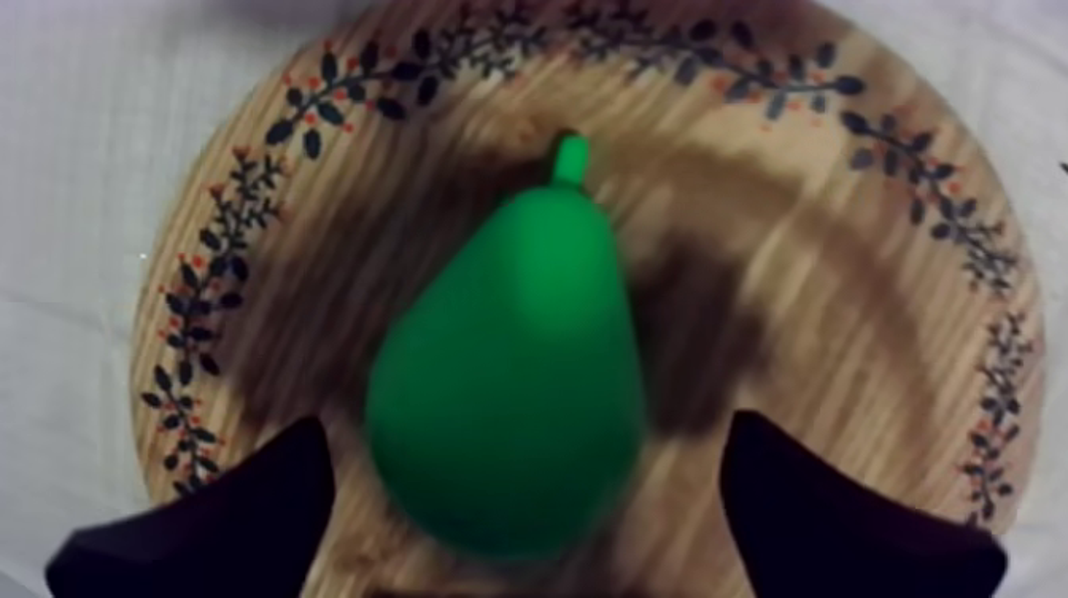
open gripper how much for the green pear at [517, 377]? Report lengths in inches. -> 2.7 inches
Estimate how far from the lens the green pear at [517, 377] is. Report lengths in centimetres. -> 11.7 centimetres
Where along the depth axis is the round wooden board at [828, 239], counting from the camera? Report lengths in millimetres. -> 153 millimetres
